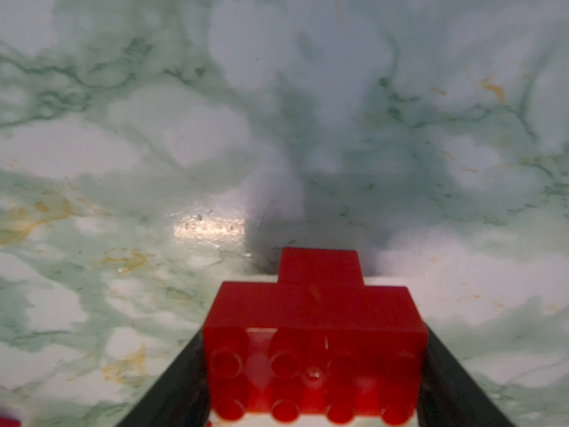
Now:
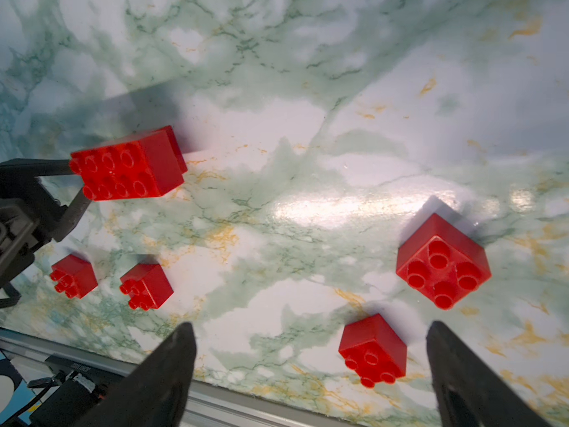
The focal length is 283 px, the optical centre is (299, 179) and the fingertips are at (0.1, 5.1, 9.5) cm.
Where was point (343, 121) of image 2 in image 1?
out of view
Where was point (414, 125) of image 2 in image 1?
out of view
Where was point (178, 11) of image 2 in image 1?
[484, 116]
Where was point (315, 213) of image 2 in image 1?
[523, 372]
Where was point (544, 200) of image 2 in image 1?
out of view
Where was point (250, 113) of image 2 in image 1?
[510, 263]
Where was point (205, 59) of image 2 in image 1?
[486, 187]
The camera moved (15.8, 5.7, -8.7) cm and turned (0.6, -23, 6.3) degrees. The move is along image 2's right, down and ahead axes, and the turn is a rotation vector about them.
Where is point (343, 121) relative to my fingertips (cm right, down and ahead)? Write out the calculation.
Match in image 1: out of view, so can't triangulate
Depth by eye ≈ 14.4 cm
Right of the camera ≈ 2.2 cm
Down from the camera ≈ -2.7 cm
From the fingertips = (right, down, depth) − fingertips = (2.2, -2.7, 14.4) − (0.1, 5.1, 9.5) = (2.1, -7.8, 4.9) cm
Would the fingertips close on that exact spot? no
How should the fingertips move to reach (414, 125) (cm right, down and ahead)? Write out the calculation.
Match in image 1: out of view, so can't triangulate
Depth by eye ≈ 13.2 cm
Right of the camera = (x − centre x) × depth ÷ focal length = (414 − 299) × 13.2 ÷ 283 = 5.4 cm
Down from the camera = (y − centre y) × depth ÷ focal length = (125 − 179) × 13.2 ÷ 283 = -2.5 cm
From the fingertips = (right, down, depth) − fingertips = (5.4, -2.5, 13.2) − (0.1, 5.1, 9.5) = (5.3, -7.6, 3.7) cm
Would the fingertips close on that exact spot? no
